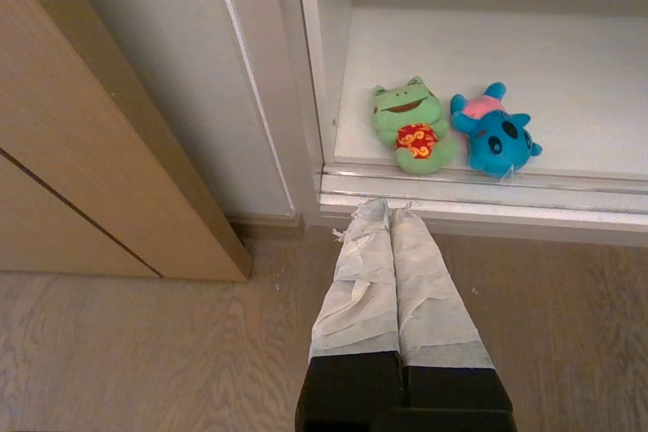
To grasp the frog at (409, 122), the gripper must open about 12 cm.
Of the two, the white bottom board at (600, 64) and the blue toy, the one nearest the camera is the blue toy.
